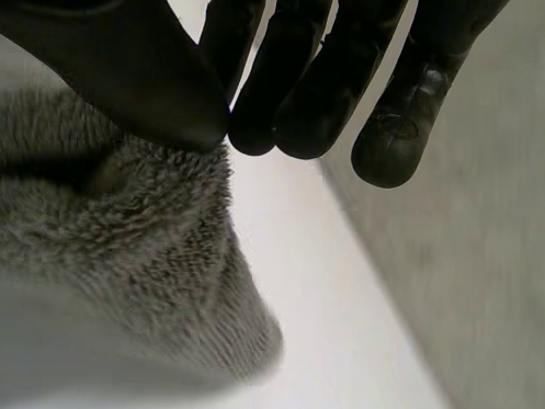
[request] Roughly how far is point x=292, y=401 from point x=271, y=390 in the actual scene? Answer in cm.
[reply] approx. 2.4 centimetres
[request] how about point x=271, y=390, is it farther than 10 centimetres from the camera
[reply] yep
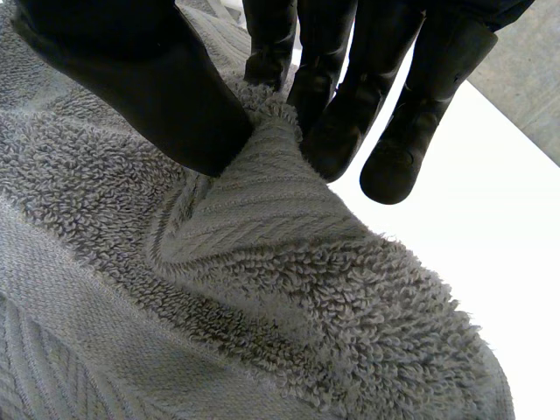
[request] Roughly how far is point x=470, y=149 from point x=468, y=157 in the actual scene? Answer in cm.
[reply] approx. 2.7 centimetres
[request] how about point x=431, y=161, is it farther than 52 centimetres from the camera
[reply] nope
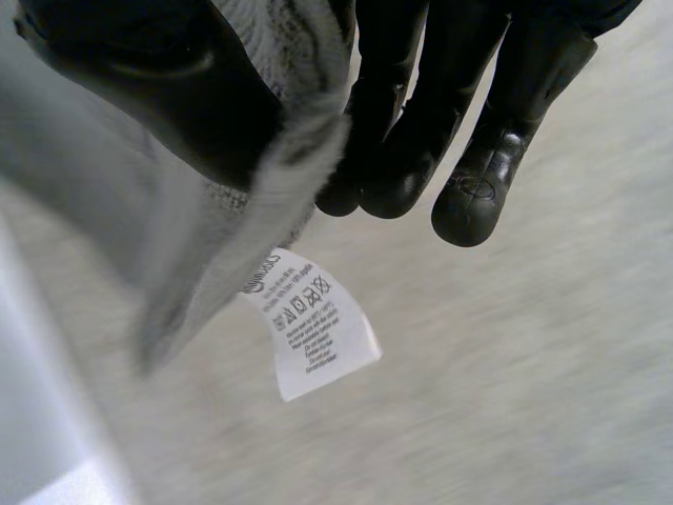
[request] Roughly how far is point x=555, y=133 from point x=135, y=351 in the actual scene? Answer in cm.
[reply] approx. 66.0 centimetres
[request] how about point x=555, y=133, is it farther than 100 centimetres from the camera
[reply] nope
